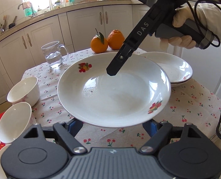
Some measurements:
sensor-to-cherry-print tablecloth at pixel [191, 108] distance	8.4 inches
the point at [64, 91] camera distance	6.4 inches
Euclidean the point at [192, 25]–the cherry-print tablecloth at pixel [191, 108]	7.0 inches
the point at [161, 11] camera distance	4.5 inches
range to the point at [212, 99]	8.6 inches
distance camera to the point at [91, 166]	1.8 inches
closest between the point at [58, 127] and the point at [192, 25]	the point at [58, 127]
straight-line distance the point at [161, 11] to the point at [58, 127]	6.9 inches
